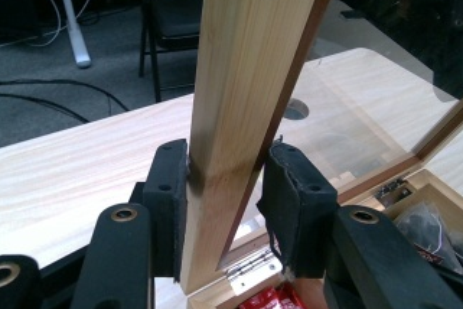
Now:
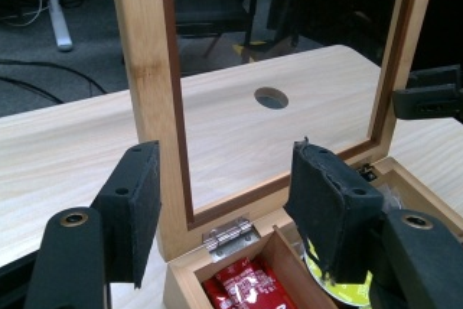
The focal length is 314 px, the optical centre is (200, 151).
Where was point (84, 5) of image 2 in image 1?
[100, 21]
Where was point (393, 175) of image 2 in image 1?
[429, 190]
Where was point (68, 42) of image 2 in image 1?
[86, 59]
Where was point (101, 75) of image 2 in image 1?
[119, 89]
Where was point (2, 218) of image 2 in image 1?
[21, 246]
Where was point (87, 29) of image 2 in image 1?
[104, 45]
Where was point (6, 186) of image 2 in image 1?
[25, 213]
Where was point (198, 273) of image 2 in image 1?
[219, 308]
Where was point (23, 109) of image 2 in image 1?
[46, 126]
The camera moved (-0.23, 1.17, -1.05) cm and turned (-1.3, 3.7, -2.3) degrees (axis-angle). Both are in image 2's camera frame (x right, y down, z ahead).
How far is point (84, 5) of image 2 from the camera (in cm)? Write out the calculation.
In image 1: (100, 21)
Lens distortion: small
With the camera's turn undone = (100, 21) rotated by (1.3, -3.7, 2.3) degrees = (82, 5)
Disparity in x = 82 - 84 = -2 px, too small to triangulate
Estimated depth ≈ 187.5 cm
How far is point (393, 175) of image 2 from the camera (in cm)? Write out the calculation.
In image 1: (429, 190)
Lens distortion: small
With the camera's turn undone = (429, 190) rotated by (1.3, -3.7, 2.3) degrees = (397, 190)
Disparity in y = 190 - 175 = 15 px
Pixels from centre = 190 - 151 = 39 px
Depth = (focal length × move down - pixels from centre × move ahead) / disparity = (314 × 1.17 - 39 × (-1.05)) / 15 = (367.38 - (-40.95)) / 15 = 408.33 / 15 = 27.2 cm
